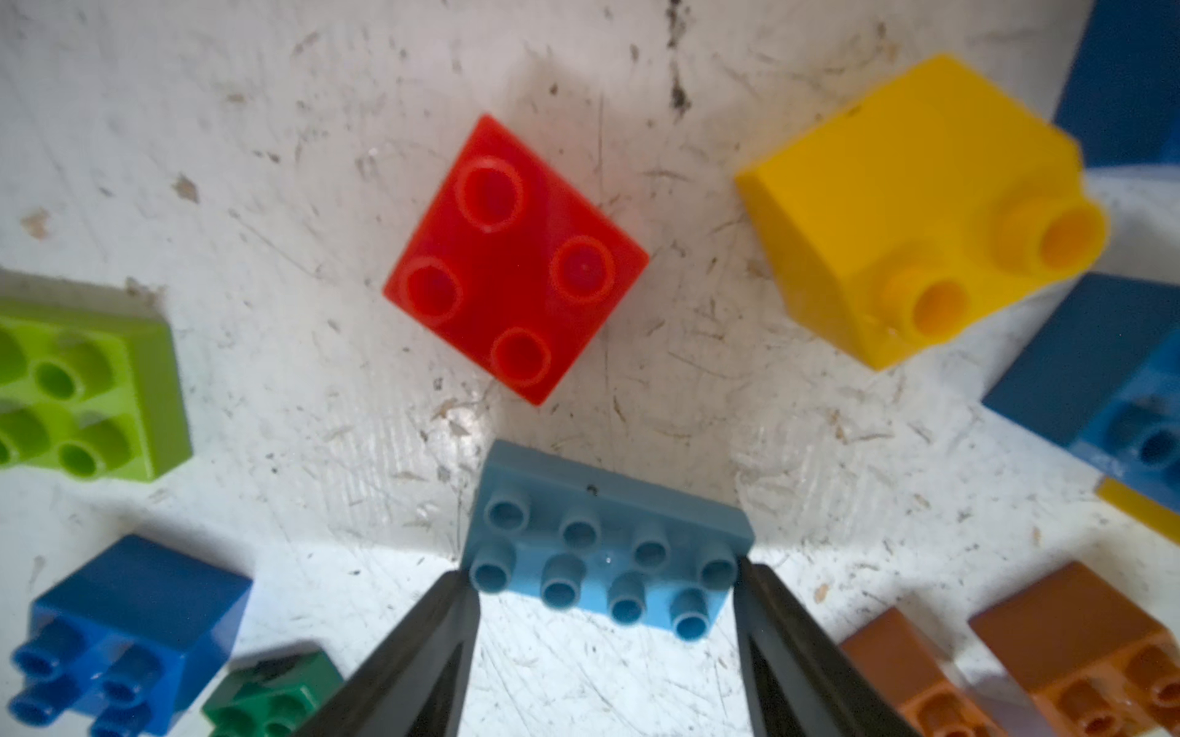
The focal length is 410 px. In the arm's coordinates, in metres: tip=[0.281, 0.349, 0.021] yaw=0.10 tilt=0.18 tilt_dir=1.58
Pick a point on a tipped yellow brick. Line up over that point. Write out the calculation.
Tipped yellow brick: pixel (914, 210)
Where the gripper would land: (602, 596)
Offset right in the picture ≈ 0.044 m
Offset up in the picture ≈ 0.078 m
Picture right, in the arm's axes = (cos(yaw), sin(yaw)) = (cos(0.10), sin(0.10)) = (0.995, 0.100)
Picture up, in the arm's axes = (-sin(yaw), cos(yaw)) = (-0.100, 0.995)
Move = offset right * picture right + offset up * picture up = 0.044 * (0.995, 0.100) + 0.078 * (-0.100, 0.995) = (0.036, 0.082) m
Goal = tip + move = (0.281, 0.349) + (0.036, 0.082) = (0.317, 0.431) m
Distance to move = sqrt(0.036^2 + 0.082^2) = 0.090 m
Lined up to begin with (within 0.02 m)? 0.090 >= 0.02, so no
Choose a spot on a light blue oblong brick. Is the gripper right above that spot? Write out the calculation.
Light blue oblong brick: pixel (608, 548)
Where the gripper would land: (602, 596)
Offset right in the picture ≈ 0.001 m
Offset up in the picture ≈ 0.013 m
Picture right, in the arm's axes = (cos(yaw), sin(yaw)) = (cos(0.10), sin(0.10)) = (0.995, 0.100)
Picture up, in the arm's axes = (-sin(yaw), cos(yaw)) = (-0.100, 0.995)
Move = offset right * picture right + offset up * picture up = 0.001 * (0.995, 0.100) + 0.013 * (-0.100, 0.995) = (0.000, 0.013) m
Goal = tip + move = (0.281, 0.349) + (0.000, 0.013) = (0.281, 0.362) m
Distance to move = sqrt(0.000^2 + 0.013^2) = 0.013 m
Lined up (within 0.02 m)? 0.013 < 0.02, so yes
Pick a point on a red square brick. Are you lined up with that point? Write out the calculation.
Red square brick: pixel (516, 258)
Where the gripper would land: (602, 596)
Offset right in the picture ≈ -0.014 m
Offset up in the picture ≈ 0.072 m
Picture right, in the arm's axes = (cos(yaw), sin(yaw)) = (cos(0.10), sin(0.10)) = (0.995, 0.100)
Picture up, in the arm's axes = (-sin(yaw), cos(yaw)) = (-0.100, 0.995)
Move = offset right * picture right + offset up * picture up = -0.014 * (0.995, 0.100) + 0.072 * (-0.100, 0.995) = (-0.021, 0.070) m
Goal = tip + move = (0.281, 0.349) + (-0.021, 0.070) = (0.260, 0.419) m
Distance to move = sqrt((-0.021)^2 + 0.070^2) = 0.073 m
Lined up (within 0.02 m)? 0.073 >= 0.02, so no
